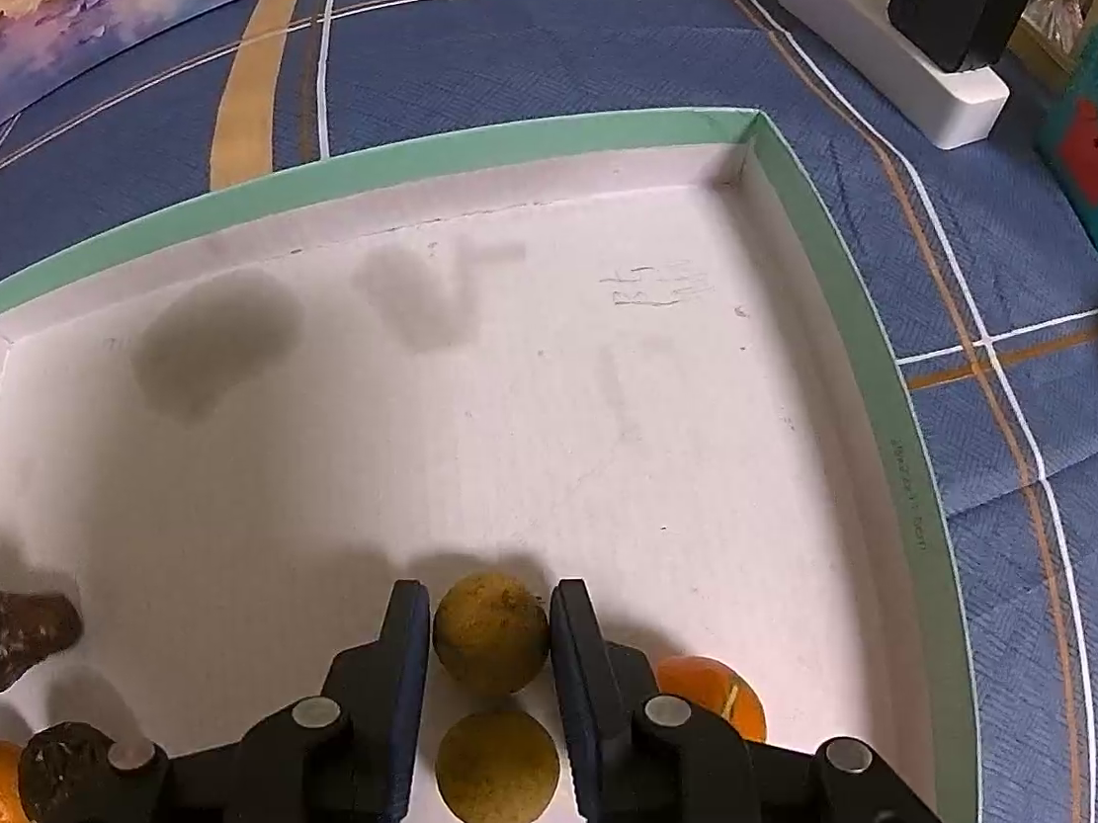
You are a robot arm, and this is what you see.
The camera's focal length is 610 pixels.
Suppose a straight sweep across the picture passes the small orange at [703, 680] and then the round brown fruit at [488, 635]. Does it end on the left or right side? left
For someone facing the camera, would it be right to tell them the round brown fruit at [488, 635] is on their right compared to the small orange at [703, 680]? yes
